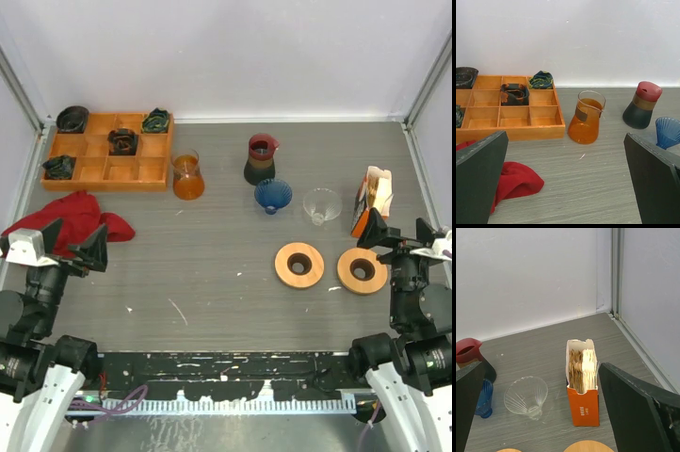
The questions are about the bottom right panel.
Prompt: I want the one farther from the camera, point x=459, y=263 or the box at x=584, y=408.
Response: Point x=459, y=263.

Prompt: Depth-wise, point x=617, y=288 or point x=640, y=370: which comes first?
Response: Point x=640, y=370.

Prompt: Relative to the camera, is point x=652, y=264 nearer than point x=508, y=259?
Response: Yes.

Prompt: how about point x=570, y=331, is it farther than 1700mm from the camera
Response: No.

Prompt: I want to know how far the box at x=584, y=408 is from point x=508, y=259. Roughly is fine.
Response: 497mm.

